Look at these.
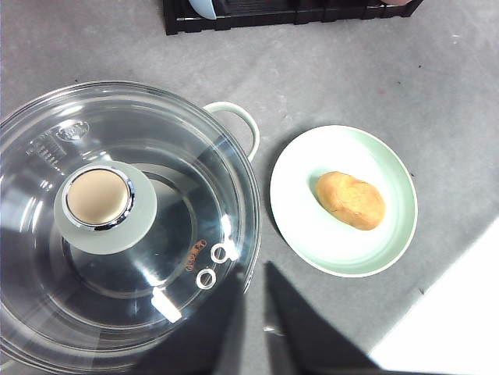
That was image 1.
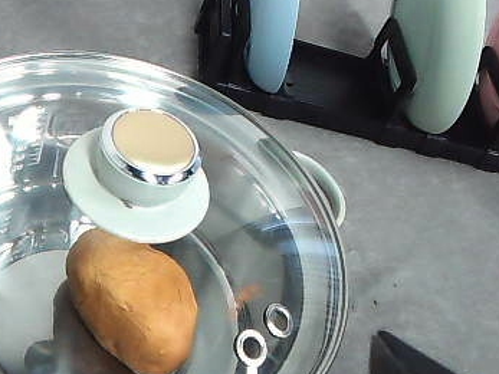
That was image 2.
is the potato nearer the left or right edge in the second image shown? left
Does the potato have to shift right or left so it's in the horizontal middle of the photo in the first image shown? left
